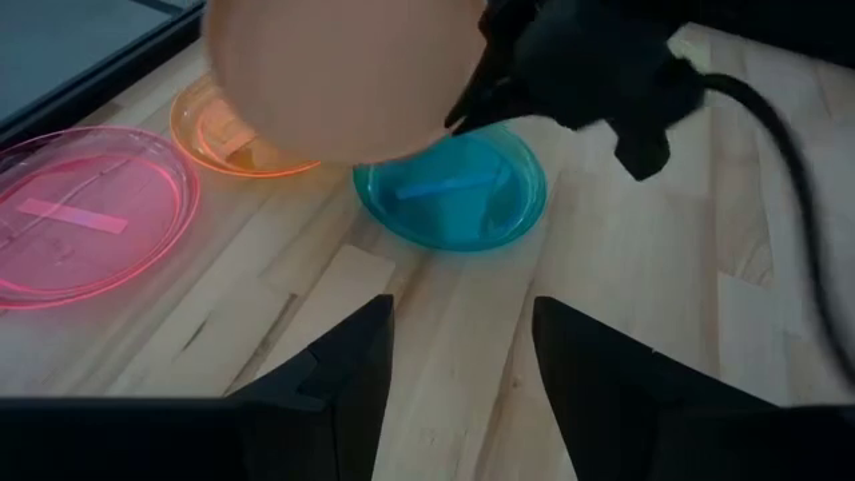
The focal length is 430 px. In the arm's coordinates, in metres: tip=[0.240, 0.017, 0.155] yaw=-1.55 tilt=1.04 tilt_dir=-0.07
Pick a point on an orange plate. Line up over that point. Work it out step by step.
Orange plate: at (214, 134)
Where the gripper would land: (406, 469)
Offset right in the picture ≈ -0.173 m
Offset up in the picture ≈ 0.248 m
Picture right, in the arm's axes = (cos(yaw), sin(yaw)) = (cos(-1.55), sin(-1.55)) = (0.021, -1.000)
Picture up, in the arm's axes = (-sin(yaw), cos(yaw)) = (1.000, 0.021)
Move = offset right × picture right + offset up × picture up = -0.173 × (0.021, -1.000) + 0.248 × (1.000, 0.021) = (0.244, 0.178) m
New position = tip + move = (0.240, 0.017) + (0.244, 0.178) = (0.484, 0.195) m
Distance to move = √(0.244² + 0.178²) = 0.302 m
Lined up to begin with (within 0.02 m)? 0.302 ≥ 0.02, so no
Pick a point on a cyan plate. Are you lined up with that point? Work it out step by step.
Cyan plate: at (454, 187)
Where the gripper would land: (406, 469)
Offset right in the picture ≈ 0.032 m
Offset up in the picture ≈ 0.210 m
Picture right, in the arm's axes = (cos(yaw), sin(yaw)) = (cos(-1.55), sin(-1.55)) = (0.021, -1.000)
Picture up, in the arm's axes = (-sin(yaw), cos(yaw)) = (1.000, 0.021)
Move = offset right × picture right + offset up × picture up = 0.032 × (0.021, -1.000) + 0.210 × (1.000, 0.021) = (0.211, -0.028) m
New position = tip + move = (0.240, 0.017) + (0.211, -0.028) = (0.451, -0.011) m
Distance to move = √(0.211² + (-0.028)²) = 0.213 m
Lined up (within 0.02 m)? 0.213 ≥ 0.02, so no
